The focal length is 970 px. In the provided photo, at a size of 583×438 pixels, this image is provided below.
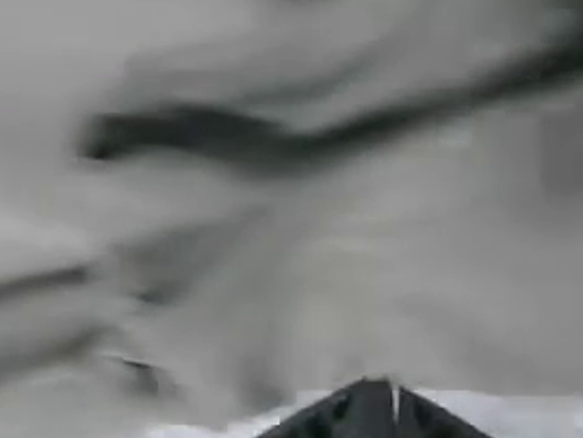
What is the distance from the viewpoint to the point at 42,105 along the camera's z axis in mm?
188

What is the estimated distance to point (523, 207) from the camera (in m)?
0.162

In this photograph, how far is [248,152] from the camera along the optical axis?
173mm

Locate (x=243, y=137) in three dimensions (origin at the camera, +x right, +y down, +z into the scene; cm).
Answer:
(-0.8, -1.4, 17.4)

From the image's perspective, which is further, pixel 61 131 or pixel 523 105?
pixel 61 131

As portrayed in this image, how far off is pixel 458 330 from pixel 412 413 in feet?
0.173

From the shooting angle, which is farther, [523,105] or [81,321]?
[81,321]

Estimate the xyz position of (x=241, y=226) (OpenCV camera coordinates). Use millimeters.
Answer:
(-9, 1, 176)

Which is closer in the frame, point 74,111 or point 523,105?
point 523,105

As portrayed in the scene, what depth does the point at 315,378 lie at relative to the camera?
18.6 centimetres

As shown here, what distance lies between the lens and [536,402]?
0.646 ft

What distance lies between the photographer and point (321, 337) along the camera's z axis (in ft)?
0.595

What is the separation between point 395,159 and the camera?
6.48 inches

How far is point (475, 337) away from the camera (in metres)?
0.174

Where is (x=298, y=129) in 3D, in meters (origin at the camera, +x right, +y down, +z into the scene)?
(0.001, -0.015, 0.171)

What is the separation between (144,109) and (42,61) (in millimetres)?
19

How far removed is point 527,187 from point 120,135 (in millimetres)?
75

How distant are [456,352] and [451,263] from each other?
19 millimetres

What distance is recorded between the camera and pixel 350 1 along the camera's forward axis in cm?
16.3

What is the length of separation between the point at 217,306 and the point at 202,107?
0.118 feet

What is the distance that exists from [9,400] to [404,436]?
0.105 meters
